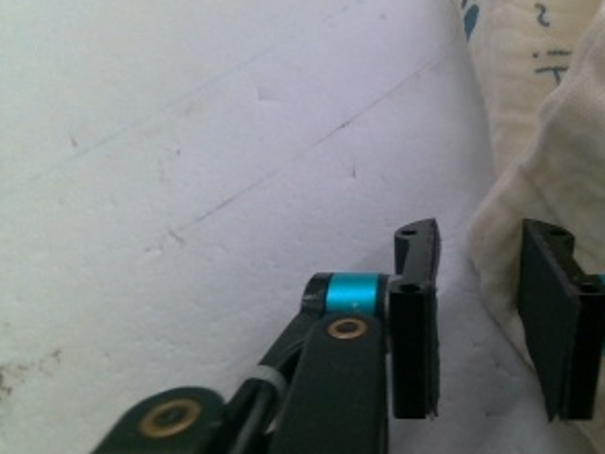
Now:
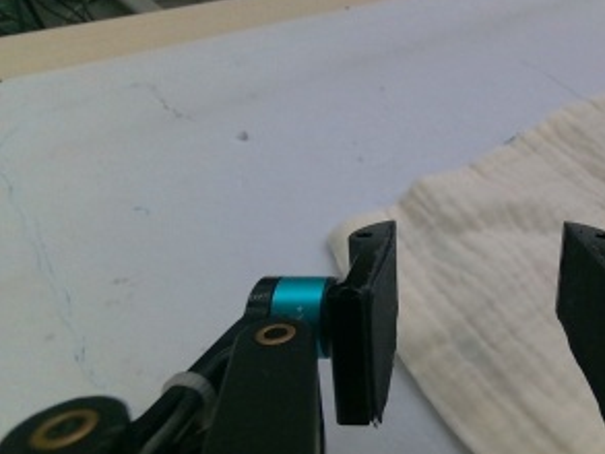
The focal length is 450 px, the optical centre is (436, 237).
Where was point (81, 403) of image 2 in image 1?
on the gripper
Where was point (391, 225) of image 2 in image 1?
on the gripper
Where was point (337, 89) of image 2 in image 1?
out of view
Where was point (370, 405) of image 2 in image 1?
on the gripper
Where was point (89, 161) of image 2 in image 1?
out of view
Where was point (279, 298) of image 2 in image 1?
on the gripper
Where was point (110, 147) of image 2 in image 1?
out of view
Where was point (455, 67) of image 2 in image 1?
out of view
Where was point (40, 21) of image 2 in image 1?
out of view
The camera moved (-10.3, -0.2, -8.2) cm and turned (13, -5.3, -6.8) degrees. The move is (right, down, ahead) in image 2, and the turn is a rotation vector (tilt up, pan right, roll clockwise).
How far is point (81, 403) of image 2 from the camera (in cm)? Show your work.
Same point in image 1: it moves with the camera, so can't triangulate
Depth ~ 5.6 cm
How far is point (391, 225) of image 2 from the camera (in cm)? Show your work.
Same point in image 1: it moves with the camera, so can't triangulate
Depth ~ 10.7 cm
